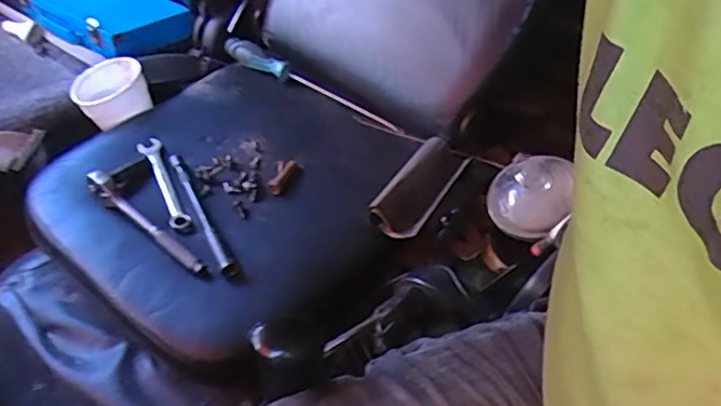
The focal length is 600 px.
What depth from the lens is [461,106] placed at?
745 millimetres

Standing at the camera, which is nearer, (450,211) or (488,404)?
(488,404)

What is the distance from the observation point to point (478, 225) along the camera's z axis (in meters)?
0.74

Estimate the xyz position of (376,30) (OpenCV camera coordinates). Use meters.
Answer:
(0.021, -0.228, 0.797)

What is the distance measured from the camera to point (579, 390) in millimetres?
289

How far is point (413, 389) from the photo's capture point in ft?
1.30

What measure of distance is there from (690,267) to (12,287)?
748 millimetres

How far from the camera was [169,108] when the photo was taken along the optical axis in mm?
817

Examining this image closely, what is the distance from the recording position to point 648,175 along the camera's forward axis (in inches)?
9.63

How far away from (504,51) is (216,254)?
41.5cm

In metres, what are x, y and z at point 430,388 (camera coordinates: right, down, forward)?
(0.046, 0.123, 0.400)

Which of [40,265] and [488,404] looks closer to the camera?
[488,404]

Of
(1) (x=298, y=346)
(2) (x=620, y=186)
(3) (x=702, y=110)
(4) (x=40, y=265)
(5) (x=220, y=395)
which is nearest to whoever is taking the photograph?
(3) (x=702, y=110)

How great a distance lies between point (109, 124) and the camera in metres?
0.83

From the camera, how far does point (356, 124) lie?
31.83 inches

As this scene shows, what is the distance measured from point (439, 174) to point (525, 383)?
372 millimetres

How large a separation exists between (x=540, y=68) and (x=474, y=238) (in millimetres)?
235

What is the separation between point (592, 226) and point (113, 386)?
0.56 meters

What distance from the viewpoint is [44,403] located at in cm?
67.4

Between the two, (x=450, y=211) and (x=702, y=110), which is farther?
(x=450, y=211)

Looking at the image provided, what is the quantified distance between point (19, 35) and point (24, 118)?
27.4cm

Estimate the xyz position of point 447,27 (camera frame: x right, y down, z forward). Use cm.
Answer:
(10.8, -21.8, 75.0)

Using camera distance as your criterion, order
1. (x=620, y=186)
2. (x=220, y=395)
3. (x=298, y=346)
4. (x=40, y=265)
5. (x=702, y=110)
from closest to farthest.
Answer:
(x=702, y=110) → (x=620, y=186) → (x=298, y=346) → (x=220, y=395) → (x=40, y=265)
